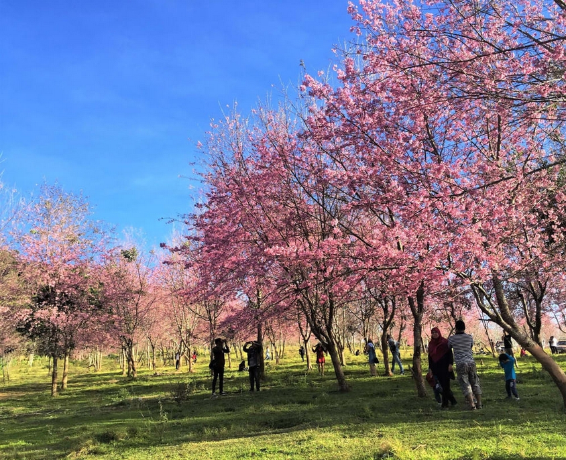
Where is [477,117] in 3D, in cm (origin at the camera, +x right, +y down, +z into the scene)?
(368, -213, 776)

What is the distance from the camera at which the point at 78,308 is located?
21.6 metres

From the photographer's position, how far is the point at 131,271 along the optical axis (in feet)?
91.8

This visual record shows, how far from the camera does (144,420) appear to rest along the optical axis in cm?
933

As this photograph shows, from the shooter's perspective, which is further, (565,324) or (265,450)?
(565,324)

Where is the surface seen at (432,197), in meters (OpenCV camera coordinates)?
(2.27, -0.49, 6.22)

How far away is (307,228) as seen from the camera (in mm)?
12672

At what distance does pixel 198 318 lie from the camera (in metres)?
32.7

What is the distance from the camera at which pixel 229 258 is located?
1303cm

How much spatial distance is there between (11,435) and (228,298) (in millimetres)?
7395

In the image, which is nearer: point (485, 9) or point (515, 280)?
point (485, 9)

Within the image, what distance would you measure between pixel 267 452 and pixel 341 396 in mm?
6028

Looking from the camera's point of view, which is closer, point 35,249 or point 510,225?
point 510,225

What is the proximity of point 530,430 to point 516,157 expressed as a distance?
5081 mm

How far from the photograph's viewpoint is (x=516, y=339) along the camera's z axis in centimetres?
782

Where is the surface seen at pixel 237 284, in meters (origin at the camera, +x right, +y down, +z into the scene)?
(-1.53, 1.82, 13.64)

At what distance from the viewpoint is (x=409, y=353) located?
128 feet

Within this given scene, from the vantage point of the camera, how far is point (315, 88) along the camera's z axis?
32.1 ft

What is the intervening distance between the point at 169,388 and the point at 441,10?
647 inches

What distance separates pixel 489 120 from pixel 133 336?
23991 mm

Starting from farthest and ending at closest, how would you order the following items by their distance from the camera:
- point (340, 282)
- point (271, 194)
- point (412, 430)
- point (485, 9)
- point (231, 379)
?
point (231, 379), point (271, 194), point (340, 282), point (412, 430), point (485, 9)

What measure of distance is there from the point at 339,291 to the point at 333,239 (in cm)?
139

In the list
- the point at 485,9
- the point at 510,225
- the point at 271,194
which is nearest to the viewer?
the point at 485,9
